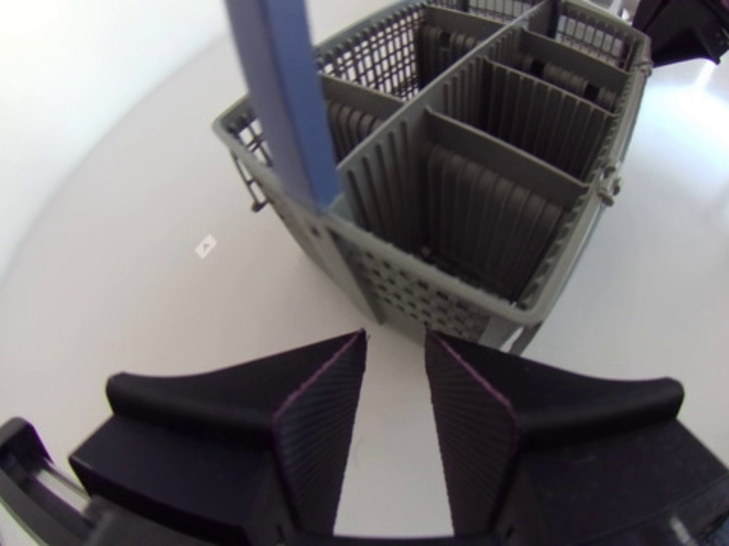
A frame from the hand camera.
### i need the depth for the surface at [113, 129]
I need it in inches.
About 16.0 in.

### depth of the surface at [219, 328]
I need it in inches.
8.8 in from the camera.

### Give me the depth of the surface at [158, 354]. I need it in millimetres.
It's about 224 mm away.

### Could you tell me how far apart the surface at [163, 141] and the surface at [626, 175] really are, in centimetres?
Around 48.4 cm, point to point.

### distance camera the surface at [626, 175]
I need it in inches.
It's about 8.4 in away.

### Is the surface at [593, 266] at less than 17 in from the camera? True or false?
True

